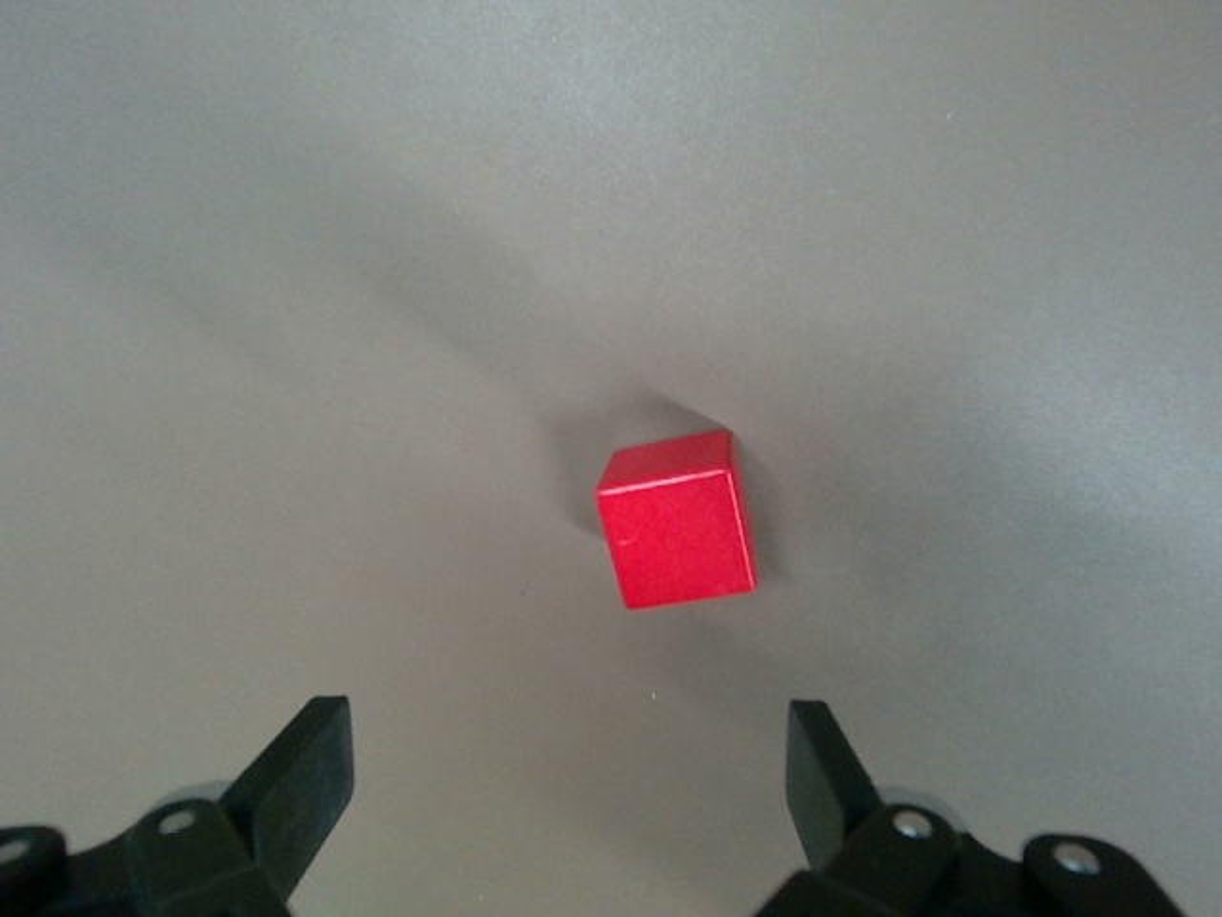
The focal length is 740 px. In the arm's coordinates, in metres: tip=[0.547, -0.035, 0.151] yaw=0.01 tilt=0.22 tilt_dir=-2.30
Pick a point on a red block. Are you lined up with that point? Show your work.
Red block: pixel (673, 505)
Going straight down, the gripper lands at: (631, 568)
Gap right in the picture ≈ 0.014 m
Gap up in the picture ≈ 0.024 m
Picture right, in the arm's axes = (cos(yaw), sin(yaw)) = (cos(0.01), sin(0.01)) = (1.000, 0.010)
Picture up, in the arm's axes = (-sin(yaw), cos(yaw)) = (-0.010, 1.000)
Move = gap right × picture right + gap up × picture up = 0.014 × (1.000, 0.010) + 0.024 × (-0.010, 1.000) = (0.014, 0.024) m
Goal = tip + move = (0.547, -0.035) + (0.014, 0.024) = (0.561, -0.011) m
Distance to move = √(0.014² + 0.024²) = 0.028 m
Lined up (within 0.02 m)? 0.028 ≥ 0.02, so no
